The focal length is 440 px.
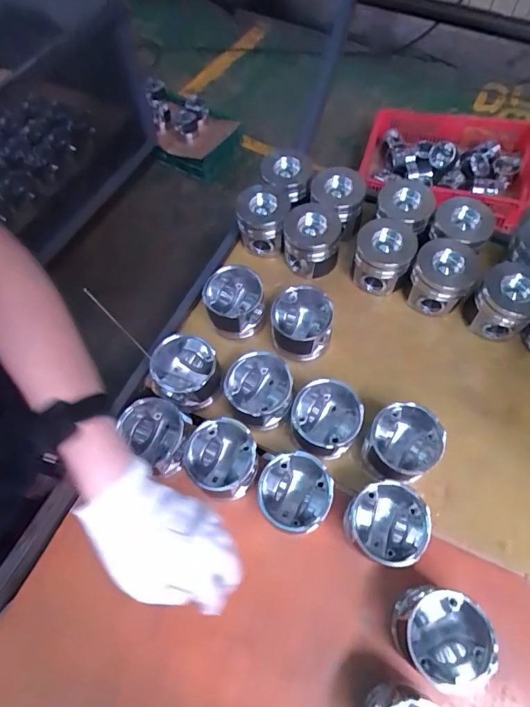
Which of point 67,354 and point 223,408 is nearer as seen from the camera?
point 67,354

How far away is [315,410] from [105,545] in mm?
341

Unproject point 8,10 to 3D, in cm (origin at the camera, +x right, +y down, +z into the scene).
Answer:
(-74.7, -99.8, 127.1)

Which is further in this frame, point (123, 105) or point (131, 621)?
point (123, 105)

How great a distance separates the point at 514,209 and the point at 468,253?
0.992 meters

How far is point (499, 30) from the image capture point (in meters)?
0.765

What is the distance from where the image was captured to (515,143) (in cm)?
165.9

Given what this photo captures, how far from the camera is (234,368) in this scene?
620mm

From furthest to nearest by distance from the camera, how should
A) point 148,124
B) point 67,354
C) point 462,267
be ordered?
point 148,124
point 462,267
point 67,354

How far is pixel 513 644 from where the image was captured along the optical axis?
21.28 inches

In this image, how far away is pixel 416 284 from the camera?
2.303ft

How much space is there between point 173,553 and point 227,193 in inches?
60.80

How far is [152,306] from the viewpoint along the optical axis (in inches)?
57.55

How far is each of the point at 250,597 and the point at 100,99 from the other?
149.0 cm

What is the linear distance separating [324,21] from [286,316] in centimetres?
204.3

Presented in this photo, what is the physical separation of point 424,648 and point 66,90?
169.5 centimetres

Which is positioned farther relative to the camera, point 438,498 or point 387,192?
point 387,192

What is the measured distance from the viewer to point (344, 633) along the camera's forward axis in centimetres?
53.7

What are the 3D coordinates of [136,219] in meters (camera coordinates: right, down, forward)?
(-0.470, -0.491, 1.594)

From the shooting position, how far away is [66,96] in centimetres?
140.4

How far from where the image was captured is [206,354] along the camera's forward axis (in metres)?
0.638

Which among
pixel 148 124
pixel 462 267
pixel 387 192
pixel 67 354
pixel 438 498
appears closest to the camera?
pixel 67 354

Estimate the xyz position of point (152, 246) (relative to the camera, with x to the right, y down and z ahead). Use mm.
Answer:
(-403, -383, 1570)
